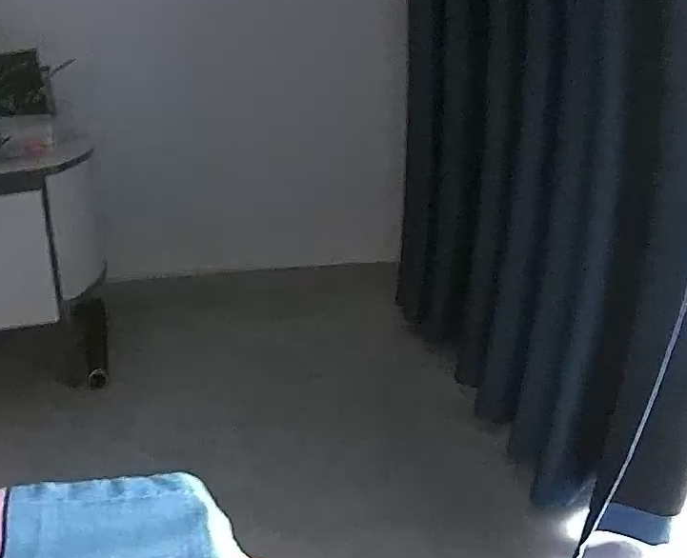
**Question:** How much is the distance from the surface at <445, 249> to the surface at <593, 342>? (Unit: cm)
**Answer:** Roughly 44.9 cm.

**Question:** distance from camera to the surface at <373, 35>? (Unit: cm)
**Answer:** Roughly 136.0 cm.

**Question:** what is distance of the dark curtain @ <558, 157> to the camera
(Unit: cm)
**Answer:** Roughly 85.1 cm.

